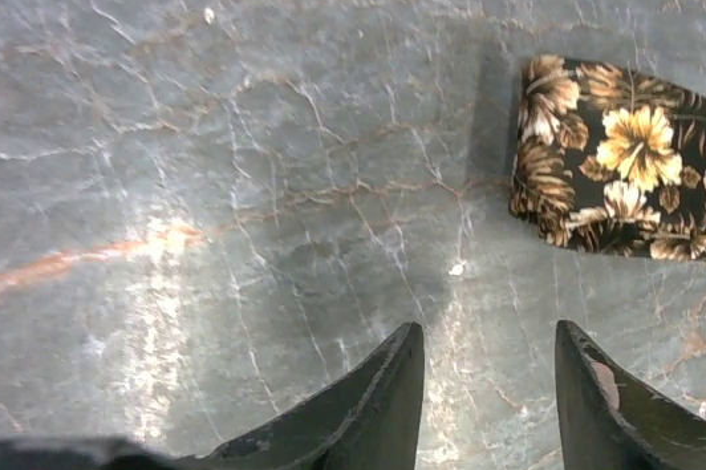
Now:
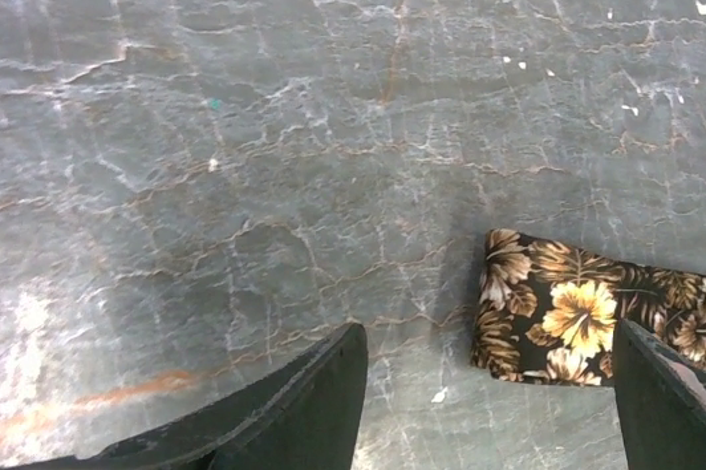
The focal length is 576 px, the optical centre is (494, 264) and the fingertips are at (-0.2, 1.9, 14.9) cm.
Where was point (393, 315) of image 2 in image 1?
[406, 181]
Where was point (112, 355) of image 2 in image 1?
[121, 206]
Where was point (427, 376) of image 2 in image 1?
[444, 247]
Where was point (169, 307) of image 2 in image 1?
[173, 162]
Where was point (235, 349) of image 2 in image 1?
[241, 208]
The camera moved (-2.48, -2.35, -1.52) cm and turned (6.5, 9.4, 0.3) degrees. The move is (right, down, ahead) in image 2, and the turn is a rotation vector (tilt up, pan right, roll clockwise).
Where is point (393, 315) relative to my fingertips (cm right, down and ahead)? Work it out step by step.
Same point in image 1: (406, 181)
Lens distortion: small
Without the rotation = (406, 181) rotated by (-6.5, -9.4, -0.3) degrees = (307, 246)
Shift in x = 307 - 393 = -86 px
Pixels from centre = 307 - 494 = -187 px
Depth = (focal length * move right - pixels from centre * move ahead) / shift = (576 * (-2.48) - (-187) * (-1.52)) / (-86) = (-1428.48 - 284.24) / (-86) = -1712.72 / (-86) = 19.9 cm
Right of the camera = (x - centre x) * depth / focal length = (393 - 494) * 19.9 / 576 = -3.5 cm
Down from the camera = (y - centre y) * depth / focal length = (315 - 264) * 19.9 / 576 = 1.8 cm
Offset = (right, down, depth) - fingertips = (-3.5, 1.8, 19.9) - (-0.2, 1.9, 14.9) = (-3.3, -0.1, 5.0) cm
Between the fingers? no
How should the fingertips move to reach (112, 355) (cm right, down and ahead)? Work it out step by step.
Same point in image 1: (121, 206)
Lens distortion: small
Without the rotation = (121, 206) rotated by (-6.5, -9.4, -0.3) degrees = (-28, 271)
Shift in x = -28 - 112 = -140 px
Pixels from centre = -28 - 494 = -522 px
Depth = (focal length * move right - pixels from centre * move ahead) / shift = (576 * (-2.48) - (-522) * (-1.52)) / (-140) = (-1428.48 - 793.44) / (-140) = -2221.92 / (-140) = 15.9 cm
Right of the camera: about -10.7 cm
Down from the camera: about 2.5 cm
Offset = (right, down, depth) - fingertips = (-10.7, 2.5, 15.9) - (-0.2, 1.9, 14.9) = (-10.5, 0.6, 1.0) cm
Between the fingers? no
